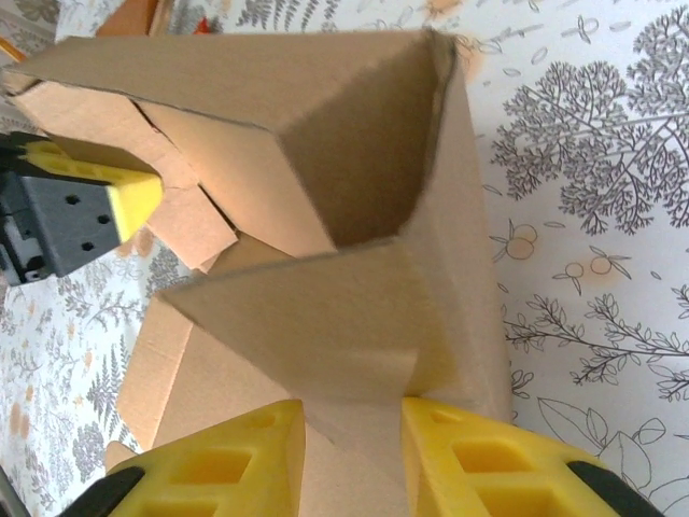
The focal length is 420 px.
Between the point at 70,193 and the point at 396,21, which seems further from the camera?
the point at 396,21

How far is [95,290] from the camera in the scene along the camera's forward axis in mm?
425

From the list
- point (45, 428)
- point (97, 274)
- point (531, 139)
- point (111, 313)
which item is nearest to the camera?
point (531, 139)

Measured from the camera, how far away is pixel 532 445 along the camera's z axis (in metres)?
0.068

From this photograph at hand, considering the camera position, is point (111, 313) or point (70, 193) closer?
point (70, 193)

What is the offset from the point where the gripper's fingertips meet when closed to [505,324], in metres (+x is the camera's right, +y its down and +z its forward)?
(0.064, -0.008, 0.081)

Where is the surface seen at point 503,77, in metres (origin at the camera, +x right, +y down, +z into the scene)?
(0.070, -0.082, 0.189)

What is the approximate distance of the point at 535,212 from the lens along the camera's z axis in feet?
0.567

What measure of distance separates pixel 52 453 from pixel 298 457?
500mm

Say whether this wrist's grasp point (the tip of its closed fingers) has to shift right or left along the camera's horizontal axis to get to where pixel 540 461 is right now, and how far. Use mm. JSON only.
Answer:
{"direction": "right", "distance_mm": 28}

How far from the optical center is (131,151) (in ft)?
0.728

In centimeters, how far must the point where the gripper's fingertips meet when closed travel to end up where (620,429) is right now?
11.1

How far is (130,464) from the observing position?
0.211 feet

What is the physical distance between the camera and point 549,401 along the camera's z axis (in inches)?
6.33

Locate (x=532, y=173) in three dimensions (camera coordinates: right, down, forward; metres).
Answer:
(0.078, -0.035, 0.176)

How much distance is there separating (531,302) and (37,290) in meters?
0.599

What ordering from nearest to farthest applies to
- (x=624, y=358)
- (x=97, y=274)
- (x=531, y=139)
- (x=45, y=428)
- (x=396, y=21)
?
1. (x=624, y=358)
2. (x=531, y=139)
3. (x=396, y=21)
4. (x=97, y=274)
5. (x=45, y=428)

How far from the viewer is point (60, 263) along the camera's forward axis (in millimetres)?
212

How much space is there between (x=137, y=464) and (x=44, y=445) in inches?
20.73

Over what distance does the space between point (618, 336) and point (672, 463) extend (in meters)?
0.042

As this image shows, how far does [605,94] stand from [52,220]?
24.9 centimetres

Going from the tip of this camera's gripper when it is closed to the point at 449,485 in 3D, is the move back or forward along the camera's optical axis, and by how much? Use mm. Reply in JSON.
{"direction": "back", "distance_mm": 35}

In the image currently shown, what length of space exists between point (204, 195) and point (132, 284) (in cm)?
17.5

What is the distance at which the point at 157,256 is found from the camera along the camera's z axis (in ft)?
1.167

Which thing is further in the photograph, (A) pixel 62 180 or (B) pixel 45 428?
(B) pixel 45 428

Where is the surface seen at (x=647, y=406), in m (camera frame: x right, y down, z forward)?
(0.103, 0.051, 0.142)

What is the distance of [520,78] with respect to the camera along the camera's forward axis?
184mm
